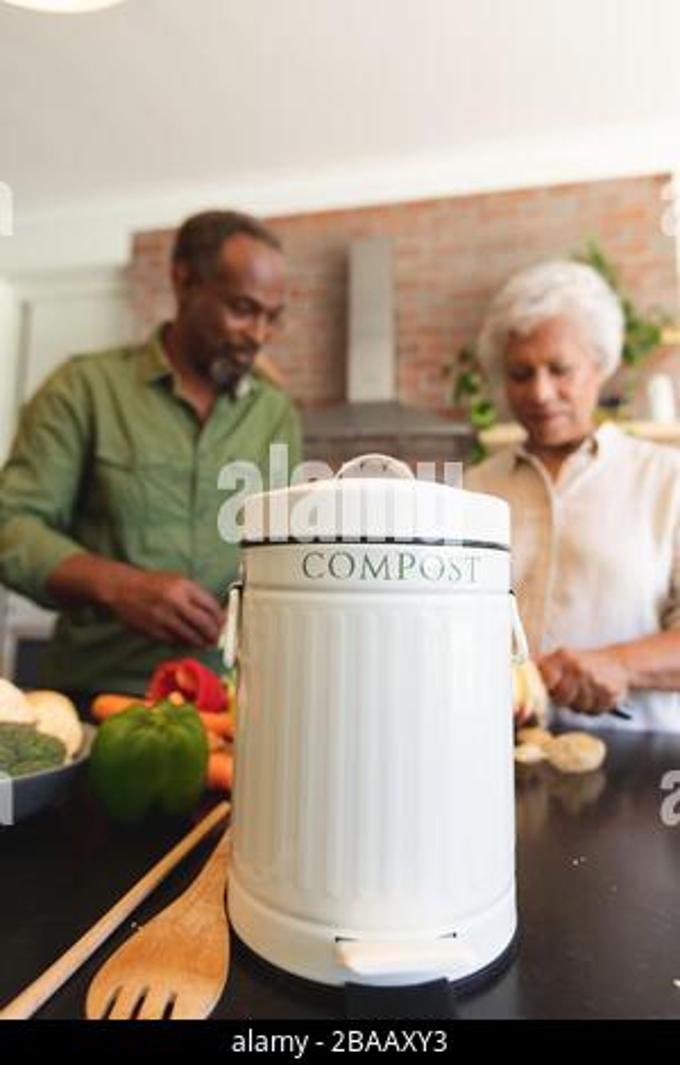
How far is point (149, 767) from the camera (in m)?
0.520
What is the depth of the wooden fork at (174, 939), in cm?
31.4
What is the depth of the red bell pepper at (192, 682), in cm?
72.9
